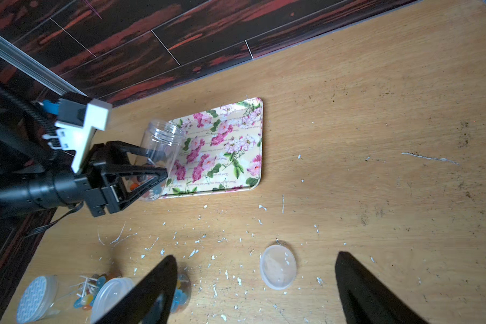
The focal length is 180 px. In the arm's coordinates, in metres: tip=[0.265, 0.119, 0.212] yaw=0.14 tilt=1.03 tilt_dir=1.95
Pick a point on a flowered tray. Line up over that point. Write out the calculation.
Flowered tray: at (216, 165)
Spot straight below the gripper: (305, 270)
Error right in the image ≈ -0.164 m
Error up in the image ≈ 0.185 m
Image right, in the arm's axes = (cos(yaw), sin(yaw)) = (cos(0.14), sin(0.14)) = (0.990, 0.140)
Image up, in the arm's axes = (-sin(yaw), cos(yaw)) = (-0.140, 0.990)
Move = error right * image right + error up * image up = -0.164 * (0.990, 0.140) + 0.185 * (-0.140, 0.990) = (-0.188, 0.160) m
Goal = tip + move = (0.265, 0.119) + (-0.188, 0.160) = (0.077, 0.279) m
Distance to move = sqrt((-0.188)^2 + 0.160^2) = 0.247 m
Lined up to begin with (within 0.02 m)? 0.247 >= 0.02, so no
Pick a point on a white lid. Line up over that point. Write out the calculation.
White lid: at (117, 287)
Spot straight below the gripper: (305, 270)
Error right in the image ≈ -0.221 m
Error up in the image ≈ -0.020 m
Image right, in the arm's axes = (cos(yaw), sin(yaw)) = (cos(0.14), sin(0.14)) = (0.990, 0.140)
Image up, in the arm's axes = (-sin(yaw), cos(yaw)) = (-0.140, 0.990)
Move = error right * image right + error up * image up = -0.221 * (0.990, 0.140) + (-0.020) * (-0.140, 0.990) = (-0.216, -0.051) m
Goal = tip + move = (0.265, 0.119) + (-0.216, -0.051) = (0.049, 0.068) m
Distance to move = sqrt((-0.216)^2 + (-0.051)^2) = 0.222 m
Lined up to begin with (within 0.02 m)? 0.222 >= 0.02, so no
